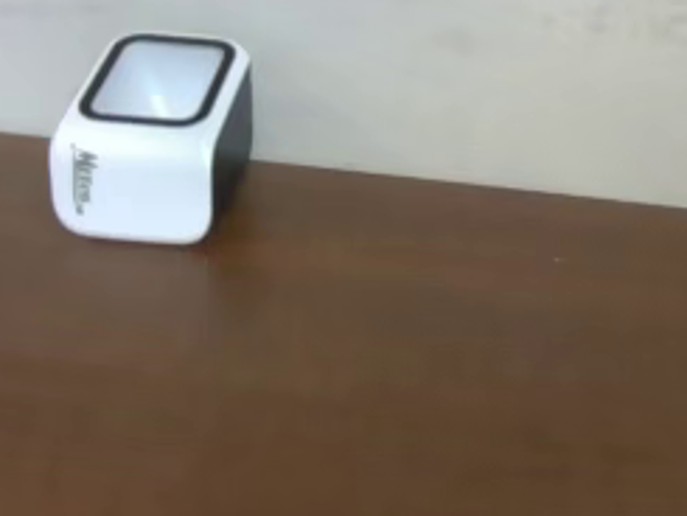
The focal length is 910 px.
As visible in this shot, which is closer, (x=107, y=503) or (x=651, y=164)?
(x=107, y=503)

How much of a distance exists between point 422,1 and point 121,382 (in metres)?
0.307

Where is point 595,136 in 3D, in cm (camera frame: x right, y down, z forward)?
(17.0, -8.2, 59.6)

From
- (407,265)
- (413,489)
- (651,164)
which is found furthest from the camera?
(651,164)

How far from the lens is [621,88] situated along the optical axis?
0.576 meters

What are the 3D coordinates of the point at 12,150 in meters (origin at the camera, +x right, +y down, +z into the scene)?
(-0.220, -0.073, 0.682)

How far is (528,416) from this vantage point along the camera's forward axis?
40.1 centimetres

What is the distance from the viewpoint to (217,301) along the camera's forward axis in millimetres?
499

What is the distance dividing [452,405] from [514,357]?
0.170 ft

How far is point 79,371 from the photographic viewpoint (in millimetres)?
443

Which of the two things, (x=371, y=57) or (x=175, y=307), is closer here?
(x=175, y=307)

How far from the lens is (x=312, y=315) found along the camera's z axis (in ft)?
1.584

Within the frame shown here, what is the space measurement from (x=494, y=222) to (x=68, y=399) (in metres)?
0.279

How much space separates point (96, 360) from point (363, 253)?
0.532ft

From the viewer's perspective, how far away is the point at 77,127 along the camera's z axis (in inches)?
21.40

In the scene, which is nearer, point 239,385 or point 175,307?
point 239,385

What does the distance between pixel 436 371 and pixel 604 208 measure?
8.97 inches

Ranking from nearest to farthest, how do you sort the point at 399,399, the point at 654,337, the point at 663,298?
1. the point at 399,399
2. the point at 654,337
3. the point at 663,298

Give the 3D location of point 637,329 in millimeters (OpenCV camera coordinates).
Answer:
(156, 38, 464)

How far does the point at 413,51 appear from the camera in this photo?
23.83 inches

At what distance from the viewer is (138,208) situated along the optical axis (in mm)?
544

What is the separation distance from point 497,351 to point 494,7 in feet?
0.803

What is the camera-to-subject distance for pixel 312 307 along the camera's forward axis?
491 millimetres
